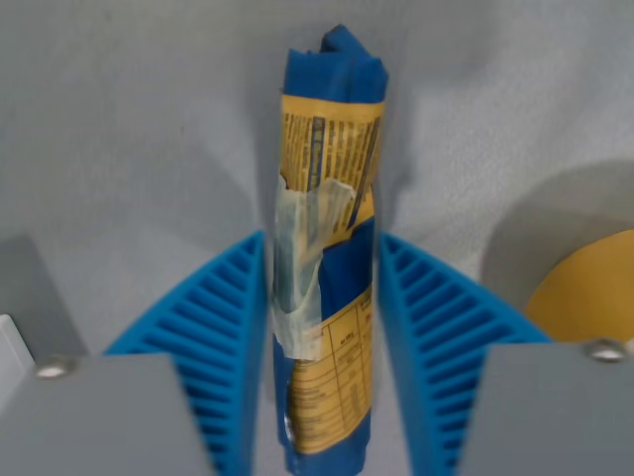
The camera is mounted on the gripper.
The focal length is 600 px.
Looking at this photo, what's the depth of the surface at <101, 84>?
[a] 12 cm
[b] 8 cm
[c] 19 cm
c
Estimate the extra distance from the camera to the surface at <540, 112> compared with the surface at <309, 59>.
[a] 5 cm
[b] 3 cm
b
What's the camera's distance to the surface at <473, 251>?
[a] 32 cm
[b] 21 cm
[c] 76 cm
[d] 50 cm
b
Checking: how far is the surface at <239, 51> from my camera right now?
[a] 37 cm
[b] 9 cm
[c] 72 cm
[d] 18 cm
d
